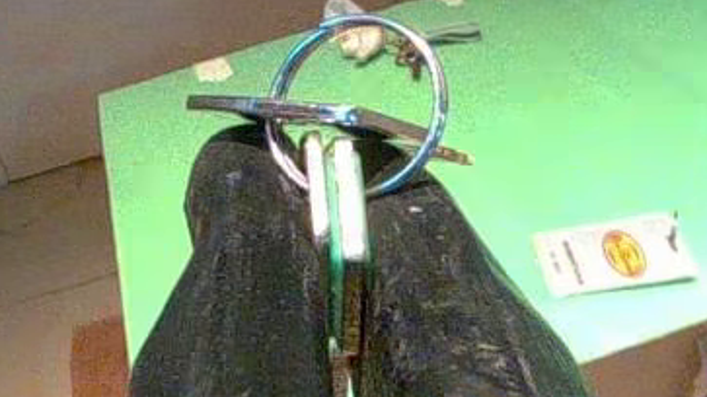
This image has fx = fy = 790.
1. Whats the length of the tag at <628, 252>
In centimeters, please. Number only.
8.3
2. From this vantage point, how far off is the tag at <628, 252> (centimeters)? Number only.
46.2
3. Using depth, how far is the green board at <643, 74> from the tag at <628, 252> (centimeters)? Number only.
20.2
